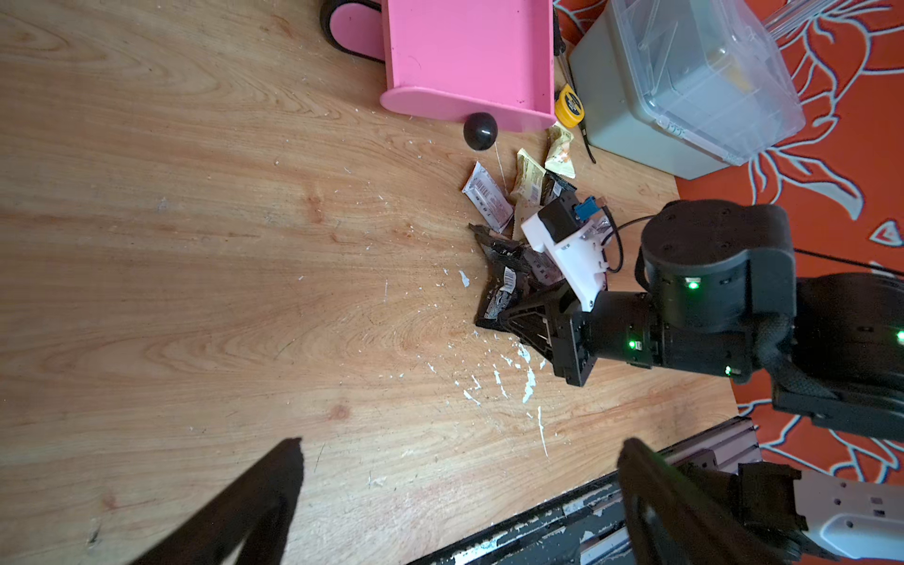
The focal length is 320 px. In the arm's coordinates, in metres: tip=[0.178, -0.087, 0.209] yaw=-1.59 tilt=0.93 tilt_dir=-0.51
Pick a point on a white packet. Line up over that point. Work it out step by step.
White packet: pixel (487, 195)
Spot straight below the gripper: (327, 410)
Error right in the image ≈ 0.153 m
Error up in the image ≈ 0.220 m
Image right, in the arm's axes = (cos(yaw), sin(yaw)) = (cos(-1.59), sin(-1.59)) = (-0.019, -1.000)
Image up, in the arm's axes = (-sin(yaw), cos(yaw)) = (1.000, -0.019)
Move = error right × image right + error up × image up = 0.153 × (-0.019, -1.000) + 0.220 × (1.000, -0.019) = (0.217, -0.157) m
New position = tip + move = (0.178, -0.087) + (0.217, -0.157) = (0.395, -0.244) m
Length of the move = √(0.217² + (-0.157)²) = 0.268 m
Lined up already (within 0.02 m)? 0.268 ≥ 0.02, so no
